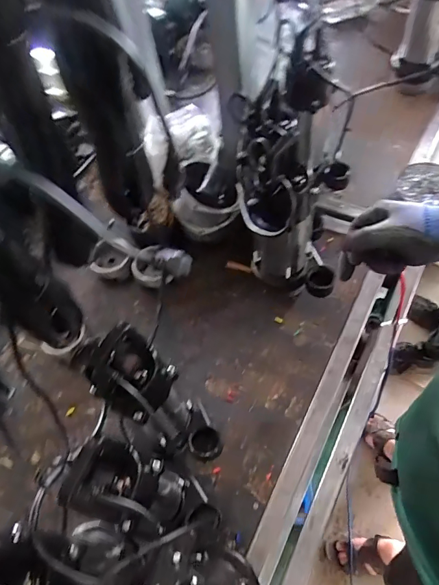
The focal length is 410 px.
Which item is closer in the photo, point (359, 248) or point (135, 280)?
point (359, 248)

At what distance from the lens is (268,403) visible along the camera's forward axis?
2.380ft

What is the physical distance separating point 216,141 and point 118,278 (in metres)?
0.36

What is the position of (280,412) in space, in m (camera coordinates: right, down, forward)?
(0.112, 0.218, 0.716)

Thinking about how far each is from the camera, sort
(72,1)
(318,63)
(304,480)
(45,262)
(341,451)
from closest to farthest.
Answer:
(72,1) < (45,262) < (341,451) < (318,63) < (304,480)

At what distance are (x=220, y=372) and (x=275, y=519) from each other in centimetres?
65.9

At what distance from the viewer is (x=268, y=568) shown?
3.498 ft

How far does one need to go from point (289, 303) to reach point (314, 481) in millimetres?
677

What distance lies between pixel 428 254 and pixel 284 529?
0.97 m

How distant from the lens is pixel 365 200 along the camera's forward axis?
999mm

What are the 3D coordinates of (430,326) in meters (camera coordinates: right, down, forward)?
(0.813, 0.133, 1.530)

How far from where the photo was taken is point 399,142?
106.9 centimetres

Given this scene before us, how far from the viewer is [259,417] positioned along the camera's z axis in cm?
71.3

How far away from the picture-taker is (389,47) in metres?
1.32

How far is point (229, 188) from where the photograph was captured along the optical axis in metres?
0.88

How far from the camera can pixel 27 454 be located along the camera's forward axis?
742 mm

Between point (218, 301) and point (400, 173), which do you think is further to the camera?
point (400, 173)

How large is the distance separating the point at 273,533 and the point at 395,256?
38.01 inches

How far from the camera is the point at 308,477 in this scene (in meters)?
1.18

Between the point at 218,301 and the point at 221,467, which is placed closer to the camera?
the point at 221,467

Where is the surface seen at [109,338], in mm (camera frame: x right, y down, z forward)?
(-130, 58, 502)

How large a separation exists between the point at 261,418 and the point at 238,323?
20.1 cm

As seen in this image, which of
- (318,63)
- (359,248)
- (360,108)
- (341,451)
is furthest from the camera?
(360,108)
